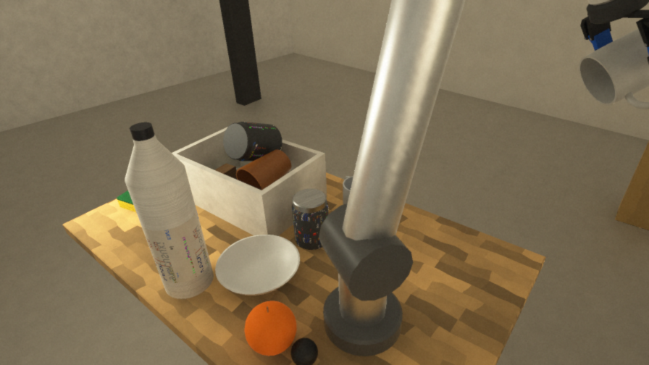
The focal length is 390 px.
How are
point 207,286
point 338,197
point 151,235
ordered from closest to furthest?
point 151,235
point 207,286
point 338,197

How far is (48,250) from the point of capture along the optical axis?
2.01 meters

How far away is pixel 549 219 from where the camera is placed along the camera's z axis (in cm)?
206.7

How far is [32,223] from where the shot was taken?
2.22 m

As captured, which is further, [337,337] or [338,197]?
[338,197]

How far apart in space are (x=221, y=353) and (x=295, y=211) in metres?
0.27

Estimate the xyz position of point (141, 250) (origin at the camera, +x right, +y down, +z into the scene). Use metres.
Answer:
(-0.376, 0.139, 0.803)

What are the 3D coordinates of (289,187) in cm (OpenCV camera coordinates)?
(-7.2, 1.1, 80.4)

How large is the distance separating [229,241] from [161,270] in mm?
175

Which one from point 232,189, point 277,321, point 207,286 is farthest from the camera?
point 232,189

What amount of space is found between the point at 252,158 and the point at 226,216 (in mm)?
142

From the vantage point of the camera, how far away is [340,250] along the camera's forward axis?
0.52m

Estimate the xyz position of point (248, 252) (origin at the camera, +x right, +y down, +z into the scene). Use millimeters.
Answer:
(-150, 137, 766)

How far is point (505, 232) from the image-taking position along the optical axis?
2.00m

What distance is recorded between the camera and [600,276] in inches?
67.91

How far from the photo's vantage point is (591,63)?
2.023 ft

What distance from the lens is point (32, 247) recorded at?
2043mm

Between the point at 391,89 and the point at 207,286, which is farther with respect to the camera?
the point at 207,286

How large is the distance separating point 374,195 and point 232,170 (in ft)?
1.86

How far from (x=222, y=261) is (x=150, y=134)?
27.9 cm

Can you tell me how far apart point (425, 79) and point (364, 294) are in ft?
0.93

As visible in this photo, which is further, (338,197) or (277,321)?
(338,197)

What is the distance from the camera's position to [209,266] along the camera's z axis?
710 mm
